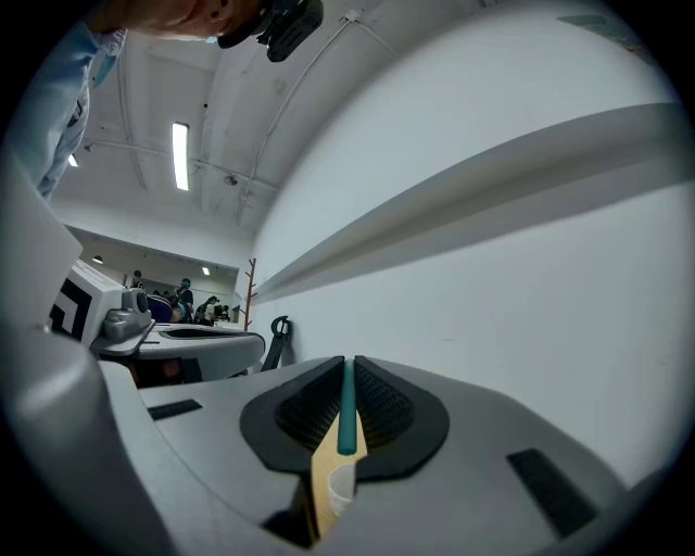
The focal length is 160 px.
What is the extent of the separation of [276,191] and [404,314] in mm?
2758

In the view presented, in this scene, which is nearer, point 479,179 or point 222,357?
point 222,357

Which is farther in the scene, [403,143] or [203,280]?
[203,280]

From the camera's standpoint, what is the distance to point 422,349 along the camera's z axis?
46.6 centimetres

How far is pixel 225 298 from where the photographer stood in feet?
21.451

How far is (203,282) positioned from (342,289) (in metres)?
8.477

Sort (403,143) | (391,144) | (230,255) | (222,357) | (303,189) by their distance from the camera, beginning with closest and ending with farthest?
(222,357), (403,143), (391,144), (303,189), (230,255)

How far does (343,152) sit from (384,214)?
23.55 inches

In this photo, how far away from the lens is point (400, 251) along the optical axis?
612mm

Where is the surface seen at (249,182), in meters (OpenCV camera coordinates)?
(-1.530, -1.432, 2.091)

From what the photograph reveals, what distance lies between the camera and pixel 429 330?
46.5 cm

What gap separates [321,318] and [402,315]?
1.703ft

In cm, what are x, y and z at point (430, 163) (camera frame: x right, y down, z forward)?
(23.1, -32.0, 38.3)

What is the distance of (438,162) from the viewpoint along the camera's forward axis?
0.364m

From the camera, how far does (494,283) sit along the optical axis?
35.1 centimetres

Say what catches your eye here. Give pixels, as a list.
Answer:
- teal straw (346, 408)
- cup (339, 488)

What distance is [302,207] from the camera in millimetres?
1128

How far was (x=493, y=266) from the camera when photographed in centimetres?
35.9
